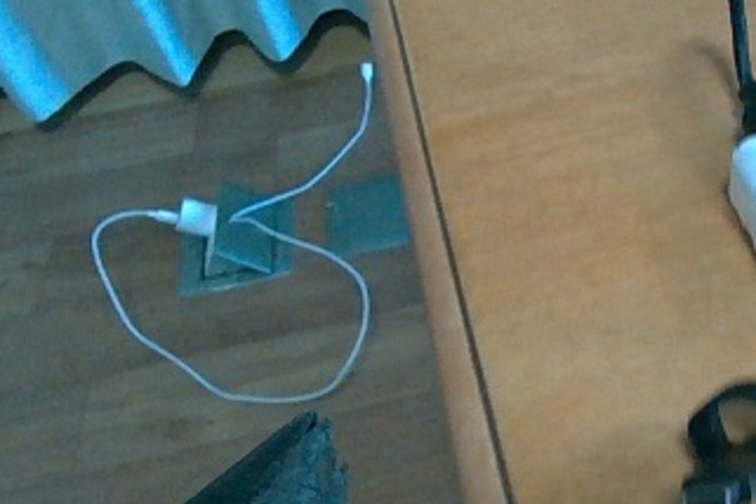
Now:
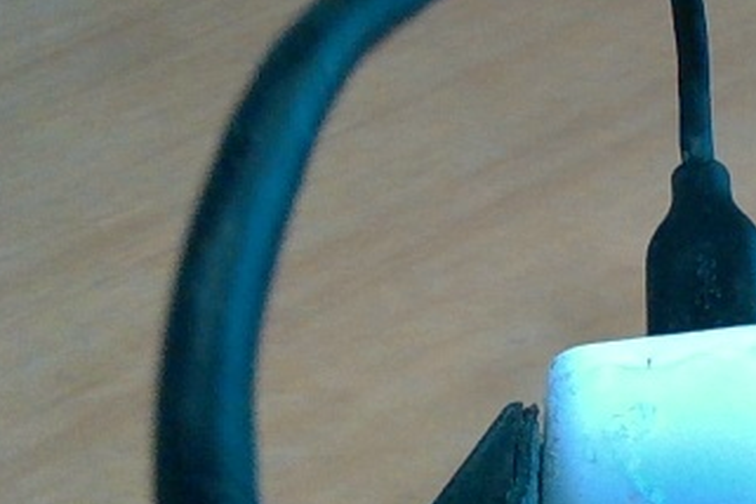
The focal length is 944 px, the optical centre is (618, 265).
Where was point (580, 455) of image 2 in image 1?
moved
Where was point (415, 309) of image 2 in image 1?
out of view
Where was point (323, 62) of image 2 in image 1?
on the gripper
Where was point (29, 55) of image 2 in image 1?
out of view
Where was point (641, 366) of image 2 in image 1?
moved
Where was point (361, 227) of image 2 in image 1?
out of view
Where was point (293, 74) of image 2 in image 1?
on the gripper
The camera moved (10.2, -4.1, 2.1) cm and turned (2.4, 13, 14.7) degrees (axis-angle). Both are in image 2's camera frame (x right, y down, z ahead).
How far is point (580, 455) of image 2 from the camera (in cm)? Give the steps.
In image 1: it moved, so can't triangulate
Depth ≈ 9.1 cm
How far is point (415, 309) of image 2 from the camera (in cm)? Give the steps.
In image 1: out of view, so can't triangulate
Depth ≈ 24.6 cm
